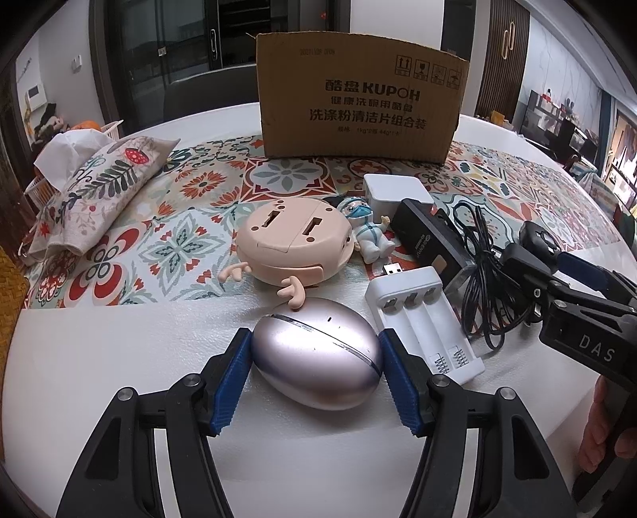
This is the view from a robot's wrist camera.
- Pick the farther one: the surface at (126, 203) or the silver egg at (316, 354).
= surface at (126, 203)
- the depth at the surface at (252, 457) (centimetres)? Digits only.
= 9
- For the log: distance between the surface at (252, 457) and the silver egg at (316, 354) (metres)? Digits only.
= 0.06
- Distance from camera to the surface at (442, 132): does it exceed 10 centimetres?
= Yes.
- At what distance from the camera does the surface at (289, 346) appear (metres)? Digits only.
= 0.09
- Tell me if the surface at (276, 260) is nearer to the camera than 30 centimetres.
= Yes.
